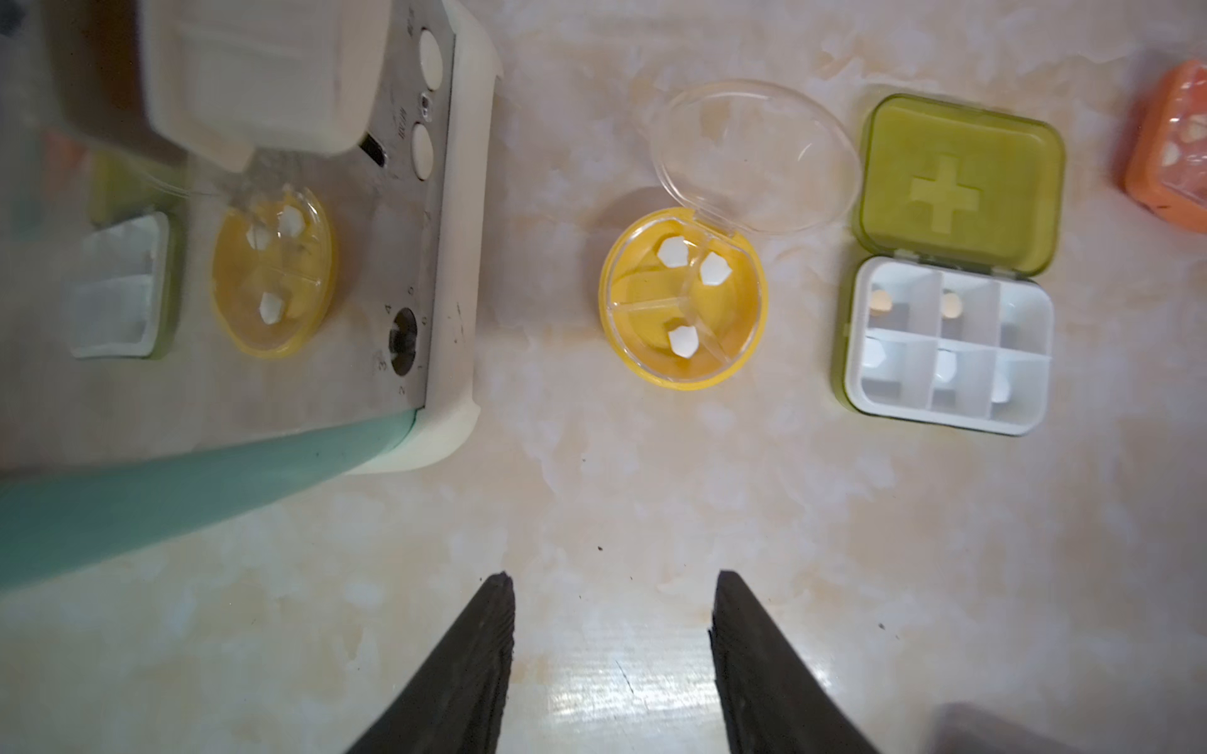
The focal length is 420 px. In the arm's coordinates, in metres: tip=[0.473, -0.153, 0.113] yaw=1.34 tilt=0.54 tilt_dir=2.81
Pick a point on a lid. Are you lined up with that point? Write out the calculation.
Lid: at (965, 168)
Going straight down, the gripper lands at: (592, 502)
Gap right in the picture ≈ 0.180 m
Gap up in the picture ≈ 0.146 m
Picture right, in the arm's axes = (cos(yaw), sin(yaw)) = (cos(1.34), sin(1.34)) = (0.229, 0.973)
Picture up, in the arm's axes = (-sin(yaw), cos(yaw)) = (-0.973, 0.229)
Move = gap right × picture right + gap up × picture up = 0.180 × (0.229, 0.973) + 0.146 × (-0.973, 0.229) = (-0.101, 0.209) m
Goal = tip + move = (0.473, -0.153) + (-0.101, 0.209) = (0.372, 0.056) m
Distance to move = √((-0.101)² + 0.209²) = 0.232 m
Lined up (within 0.02 m)? 0.232 ≥ 0.02, so no
